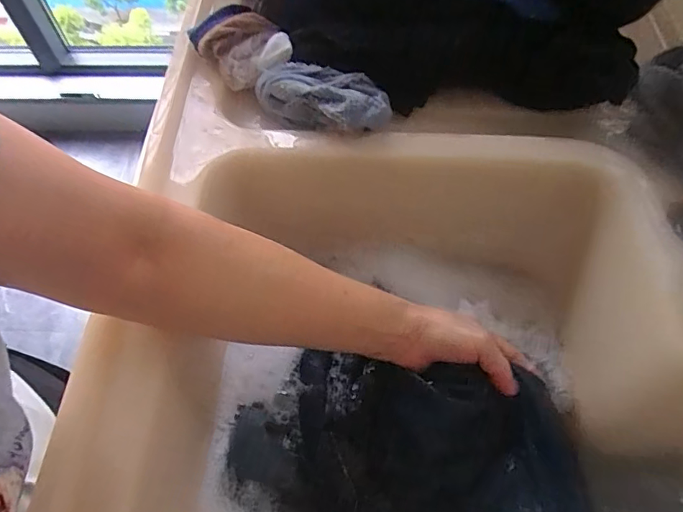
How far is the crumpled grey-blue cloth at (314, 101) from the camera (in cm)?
45.1
